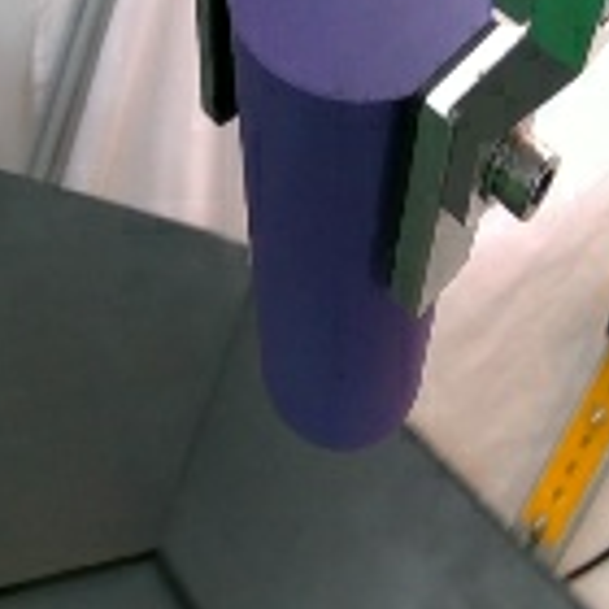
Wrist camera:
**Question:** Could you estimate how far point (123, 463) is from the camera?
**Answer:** 509 millimetres

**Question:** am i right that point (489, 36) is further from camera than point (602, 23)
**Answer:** yes

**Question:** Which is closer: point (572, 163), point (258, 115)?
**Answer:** point (258, 115)

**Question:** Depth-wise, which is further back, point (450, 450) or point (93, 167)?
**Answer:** point (93, 167)

